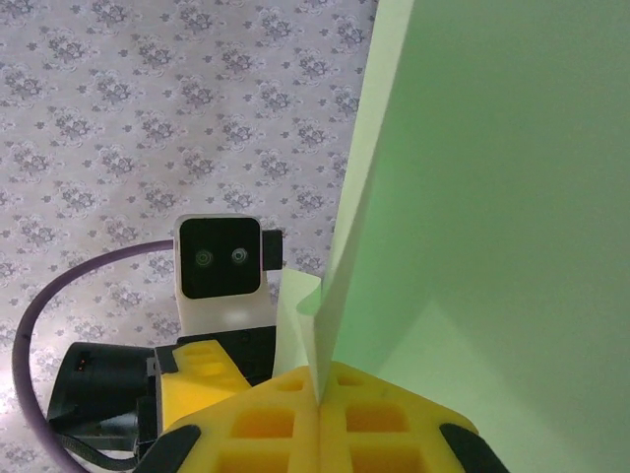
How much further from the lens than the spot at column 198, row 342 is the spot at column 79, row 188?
Seen from the camera, the spot at column 79, row 188 lies further off than the spot at column 198, row 342 by about 428 mm.
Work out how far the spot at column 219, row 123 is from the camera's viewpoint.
The spot at column 219, row 123 has a depth from the camera of 651 mm.
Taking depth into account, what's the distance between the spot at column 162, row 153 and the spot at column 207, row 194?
The segment joining the spot at column 162, row 153 and the spot at column 207, row 194 has a length of 99 mm.
